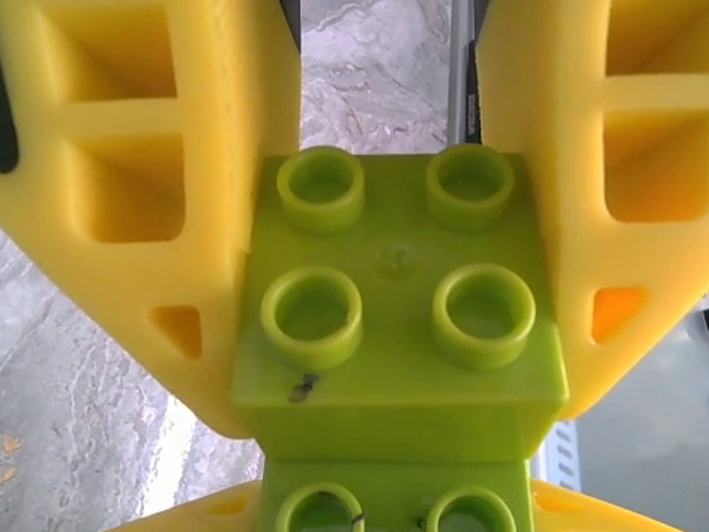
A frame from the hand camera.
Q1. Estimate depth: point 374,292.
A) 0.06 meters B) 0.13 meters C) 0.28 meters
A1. A

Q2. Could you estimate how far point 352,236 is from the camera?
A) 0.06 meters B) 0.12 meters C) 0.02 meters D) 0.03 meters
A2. A

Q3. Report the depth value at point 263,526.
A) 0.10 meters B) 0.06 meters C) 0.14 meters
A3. B

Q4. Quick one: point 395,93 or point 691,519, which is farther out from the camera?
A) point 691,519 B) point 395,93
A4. A

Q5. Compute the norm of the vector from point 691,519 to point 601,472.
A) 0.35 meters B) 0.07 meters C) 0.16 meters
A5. C

